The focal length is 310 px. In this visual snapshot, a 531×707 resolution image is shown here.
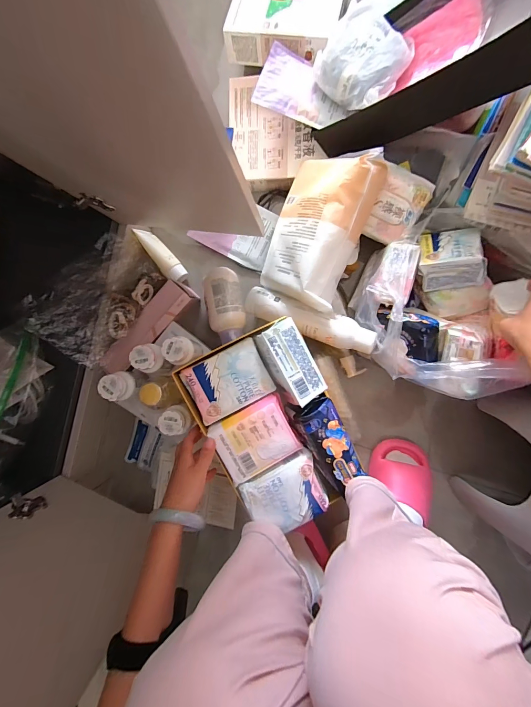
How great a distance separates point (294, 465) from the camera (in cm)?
48.5

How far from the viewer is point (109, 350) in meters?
0.588

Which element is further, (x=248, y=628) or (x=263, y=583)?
(x=263, y=583)

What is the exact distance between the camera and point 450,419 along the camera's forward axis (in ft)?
2.134

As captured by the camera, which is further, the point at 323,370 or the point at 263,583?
the point at 323,370

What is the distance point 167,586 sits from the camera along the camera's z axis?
0.355 meters

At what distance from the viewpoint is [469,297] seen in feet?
1.772

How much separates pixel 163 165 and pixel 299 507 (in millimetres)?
610

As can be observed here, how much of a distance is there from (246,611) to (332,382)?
417 millimetres

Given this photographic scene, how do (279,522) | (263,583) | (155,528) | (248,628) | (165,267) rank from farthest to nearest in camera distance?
1. (165,267)
2. (279,522)
3. (155,528)
4. (263,583)
5. (248,628)

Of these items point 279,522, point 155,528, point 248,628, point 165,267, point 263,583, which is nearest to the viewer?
point 248,628

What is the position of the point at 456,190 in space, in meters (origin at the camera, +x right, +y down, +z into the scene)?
(0.317, -0.272, 0.519)

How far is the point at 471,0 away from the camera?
1.454ft

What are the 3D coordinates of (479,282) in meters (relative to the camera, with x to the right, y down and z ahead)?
(0.355, -0.117, 0.517)

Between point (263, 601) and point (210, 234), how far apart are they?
2.011 feet

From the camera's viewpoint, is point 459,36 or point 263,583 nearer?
point 263,583

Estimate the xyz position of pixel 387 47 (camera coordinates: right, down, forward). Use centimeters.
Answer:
(18.4, -46.2, 47.0)

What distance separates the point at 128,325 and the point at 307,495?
0.443 metres

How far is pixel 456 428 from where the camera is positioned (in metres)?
0.640

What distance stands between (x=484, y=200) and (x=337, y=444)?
0.435 metres

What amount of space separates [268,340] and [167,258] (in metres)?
0.334

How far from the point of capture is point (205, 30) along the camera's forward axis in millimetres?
677

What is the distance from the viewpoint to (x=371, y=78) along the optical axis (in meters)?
0.478
